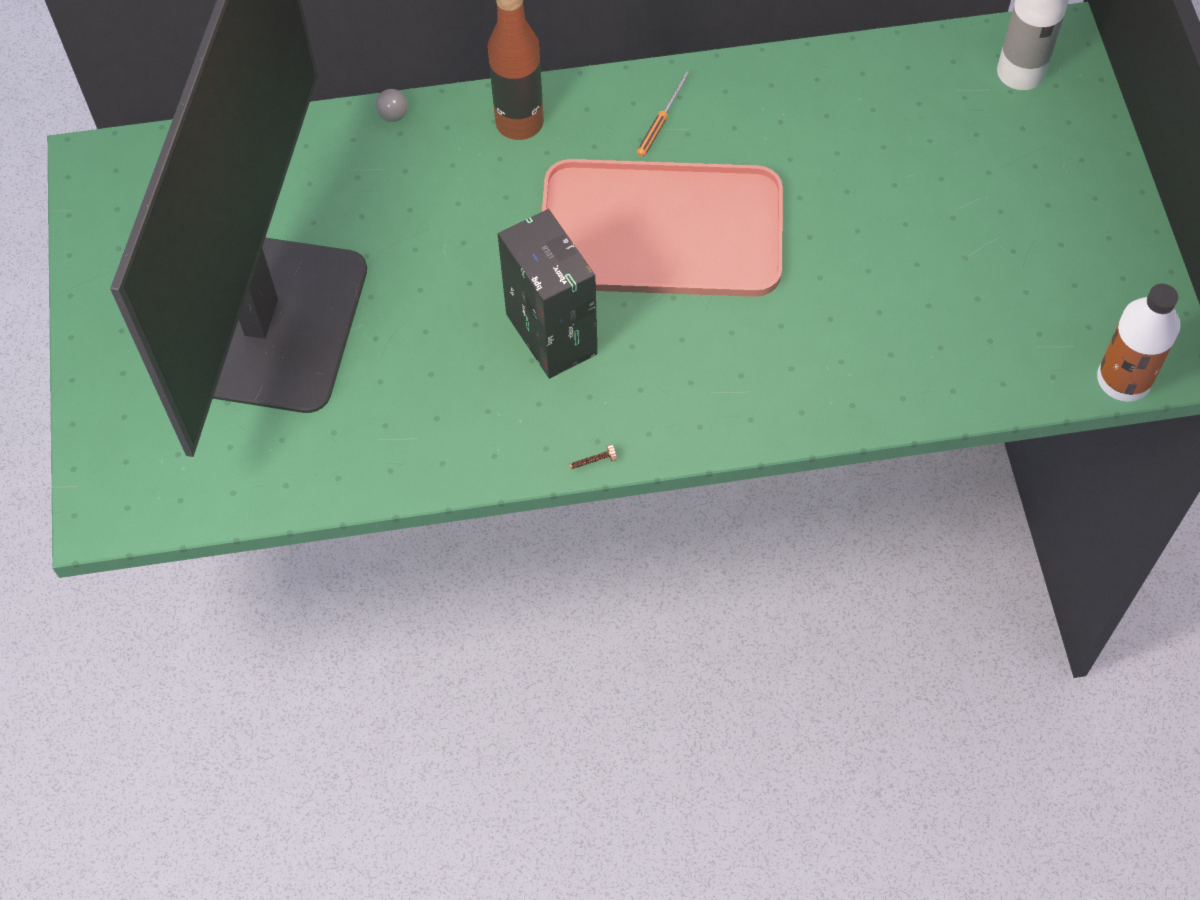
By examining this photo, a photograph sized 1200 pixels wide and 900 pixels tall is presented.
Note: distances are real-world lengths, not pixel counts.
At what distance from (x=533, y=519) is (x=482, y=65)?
0.73 m

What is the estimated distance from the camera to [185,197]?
67.44 inches

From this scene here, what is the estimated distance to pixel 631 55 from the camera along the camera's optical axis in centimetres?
265.5

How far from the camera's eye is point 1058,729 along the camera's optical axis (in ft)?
8.97

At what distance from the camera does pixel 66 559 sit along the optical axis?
196.0 centimetres

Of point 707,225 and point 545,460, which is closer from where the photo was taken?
point 545,460

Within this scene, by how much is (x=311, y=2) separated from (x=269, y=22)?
602 millimetres

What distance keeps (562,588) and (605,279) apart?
0.85 m

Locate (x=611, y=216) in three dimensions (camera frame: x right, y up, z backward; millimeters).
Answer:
(14, 278, -2161)

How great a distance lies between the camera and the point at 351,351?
6.824 ft

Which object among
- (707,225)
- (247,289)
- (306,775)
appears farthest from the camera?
(306,775)

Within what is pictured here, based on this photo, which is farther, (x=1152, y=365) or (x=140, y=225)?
(x=1152, y=365)

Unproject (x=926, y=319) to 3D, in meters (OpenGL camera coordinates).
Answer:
(0.376, 0.150, -2.090)

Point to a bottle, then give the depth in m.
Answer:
[1140,345], 1.937 m

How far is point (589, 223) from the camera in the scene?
2156mm

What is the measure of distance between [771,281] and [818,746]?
89.7cm

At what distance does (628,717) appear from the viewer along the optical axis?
2.75 meters

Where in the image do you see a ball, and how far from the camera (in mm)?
(391,105), 2203 mm

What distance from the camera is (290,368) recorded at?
81.05 inches
